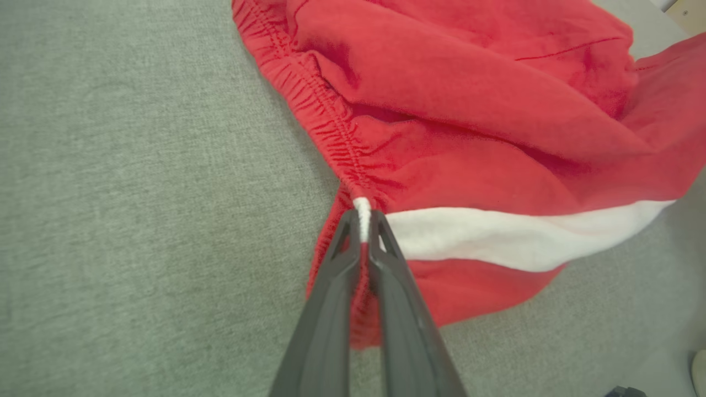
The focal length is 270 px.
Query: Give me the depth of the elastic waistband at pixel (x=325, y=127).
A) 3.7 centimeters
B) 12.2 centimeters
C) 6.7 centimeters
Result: B
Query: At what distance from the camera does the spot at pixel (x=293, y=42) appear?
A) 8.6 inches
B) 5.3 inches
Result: B
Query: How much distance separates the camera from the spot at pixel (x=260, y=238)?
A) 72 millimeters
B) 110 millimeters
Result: B
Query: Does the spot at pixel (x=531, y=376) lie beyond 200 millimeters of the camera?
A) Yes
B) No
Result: B
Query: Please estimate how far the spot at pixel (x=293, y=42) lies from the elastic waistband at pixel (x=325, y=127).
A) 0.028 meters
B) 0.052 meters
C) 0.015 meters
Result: B
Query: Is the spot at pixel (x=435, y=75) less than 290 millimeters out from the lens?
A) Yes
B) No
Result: A
